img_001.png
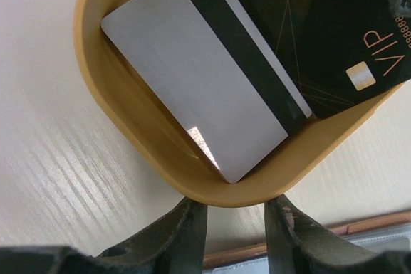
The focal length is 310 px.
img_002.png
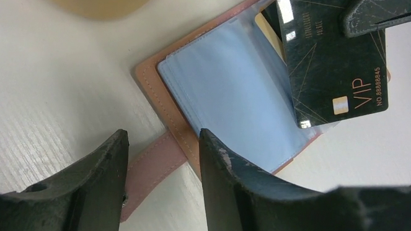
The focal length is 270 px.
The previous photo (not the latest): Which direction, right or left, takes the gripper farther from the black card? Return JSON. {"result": "left"}
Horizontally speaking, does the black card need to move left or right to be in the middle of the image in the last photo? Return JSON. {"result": "left"}
